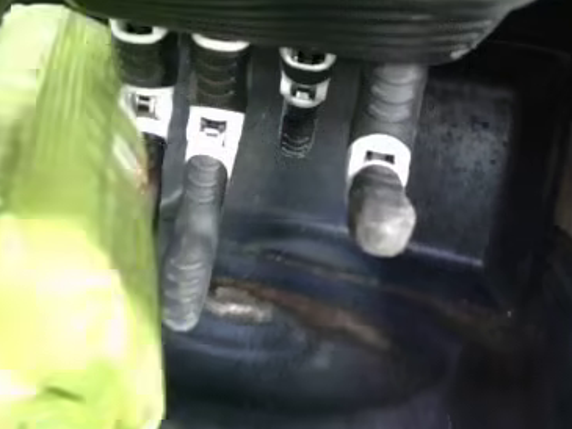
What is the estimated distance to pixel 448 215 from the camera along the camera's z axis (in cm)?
41.9

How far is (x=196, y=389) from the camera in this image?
0.209m

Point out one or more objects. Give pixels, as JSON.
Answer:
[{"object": "packet", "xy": [18, 273]}]

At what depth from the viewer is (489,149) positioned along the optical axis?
0.404 meters

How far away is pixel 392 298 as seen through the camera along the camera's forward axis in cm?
39.8

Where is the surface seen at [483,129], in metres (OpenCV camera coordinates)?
(0.146, -0.061, 0.405)

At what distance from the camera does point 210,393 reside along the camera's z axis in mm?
207

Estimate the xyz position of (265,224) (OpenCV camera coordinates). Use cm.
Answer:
(-1.6, 0.8, 46.9)

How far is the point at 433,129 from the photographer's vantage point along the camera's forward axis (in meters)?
0.418

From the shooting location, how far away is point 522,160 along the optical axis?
1.283 feet

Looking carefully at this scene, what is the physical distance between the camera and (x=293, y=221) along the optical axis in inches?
18.19
